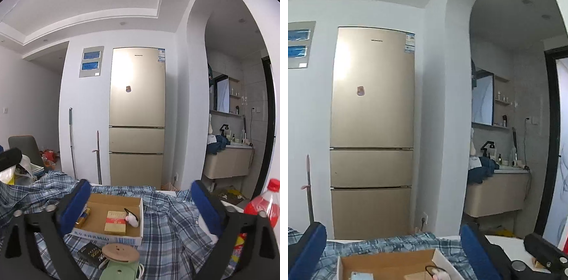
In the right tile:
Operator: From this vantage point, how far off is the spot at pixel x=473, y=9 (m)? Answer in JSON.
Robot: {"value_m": 1.65}
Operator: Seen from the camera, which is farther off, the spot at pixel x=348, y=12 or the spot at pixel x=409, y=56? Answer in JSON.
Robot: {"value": "spot at pixel x=348, y=12"}
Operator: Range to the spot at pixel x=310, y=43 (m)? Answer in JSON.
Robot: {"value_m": 1.42}
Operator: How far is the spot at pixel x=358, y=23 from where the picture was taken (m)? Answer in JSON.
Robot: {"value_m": 1.59}
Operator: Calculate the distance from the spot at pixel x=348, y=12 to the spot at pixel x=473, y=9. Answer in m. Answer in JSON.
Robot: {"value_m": 1.19}
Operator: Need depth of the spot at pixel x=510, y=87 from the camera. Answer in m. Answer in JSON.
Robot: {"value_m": 2.27}
